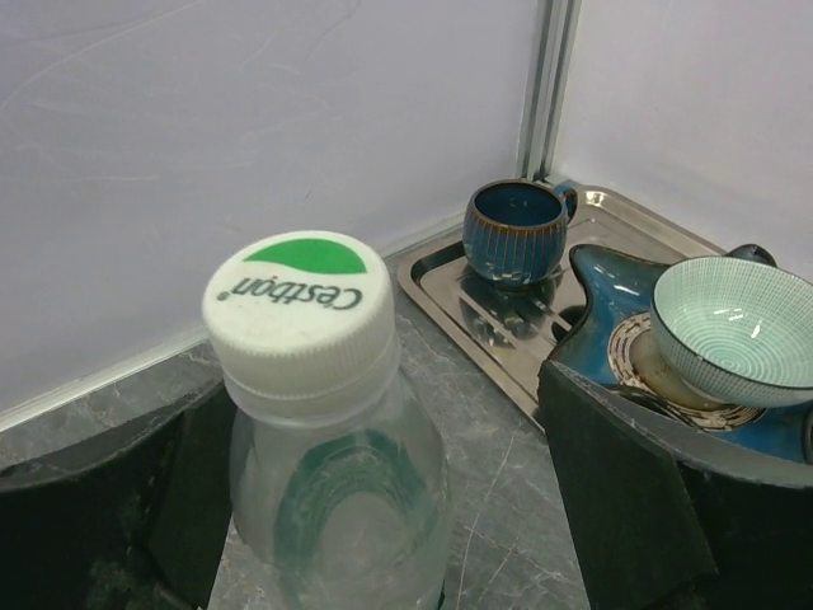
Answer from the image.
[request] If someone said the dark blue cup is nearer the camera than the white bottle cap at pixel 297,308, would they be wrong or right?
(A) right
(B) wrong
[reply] (B) wrong
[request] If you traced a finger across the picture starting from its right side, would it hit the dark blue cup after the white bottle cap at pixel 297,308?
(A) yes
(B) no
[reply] (B) no
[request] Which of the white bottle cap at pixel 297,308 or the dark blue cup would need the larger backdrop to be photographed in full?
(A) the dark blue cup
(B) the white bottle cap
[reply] (A) the dark blue cup
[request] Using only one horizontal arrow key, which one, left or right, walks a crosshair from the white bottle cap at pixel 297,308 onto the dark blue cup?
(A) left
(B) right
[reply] (B) right
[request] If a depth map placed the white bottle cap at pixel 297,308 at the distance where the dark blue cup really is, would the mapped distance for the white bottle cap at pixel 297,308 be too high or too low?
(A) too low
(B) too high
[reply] (B) too high
